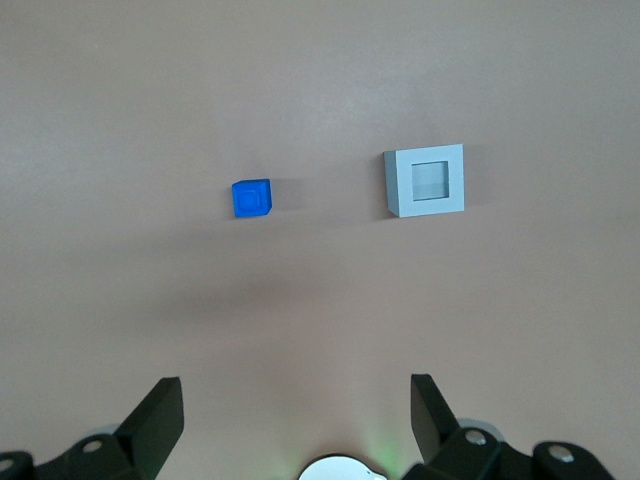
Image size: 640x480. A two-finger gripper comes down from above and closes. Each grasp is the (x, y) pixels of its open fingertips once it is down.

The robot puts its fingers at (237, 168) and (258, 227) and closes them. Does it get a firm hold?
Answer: Yes

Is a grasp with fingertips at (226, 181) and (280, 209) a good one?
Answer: Yes

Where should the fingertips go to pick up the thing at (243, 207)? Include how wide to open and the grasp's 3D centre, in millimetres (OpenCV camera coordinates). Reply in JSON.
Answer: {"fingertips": [[228, 198], [276, 198]], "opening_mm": 66, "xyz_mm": [-101, -59, 543]}

